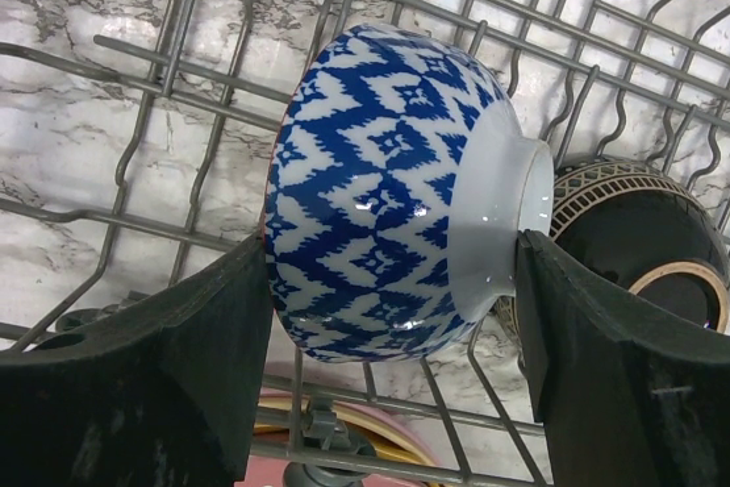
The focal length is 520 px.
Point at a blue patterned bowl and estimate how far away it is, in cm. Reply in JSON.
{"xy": [408, 179], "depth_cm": 12.6}
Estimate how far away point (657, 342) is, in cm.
7.0
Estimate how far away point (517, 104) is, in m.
0.25
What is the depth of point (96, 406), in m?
0.07
